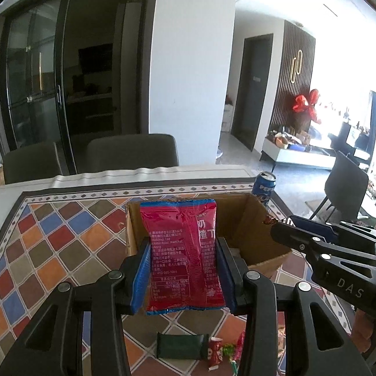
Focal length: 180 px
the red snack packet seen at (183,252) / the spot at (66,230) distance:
0.430 metres
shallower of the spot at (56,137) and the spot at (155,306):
The spot at (155,306)
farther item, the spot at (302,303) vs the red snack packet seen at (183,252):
The red snack packet seen at (183,252)
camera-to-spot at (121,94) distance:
1.286 metres
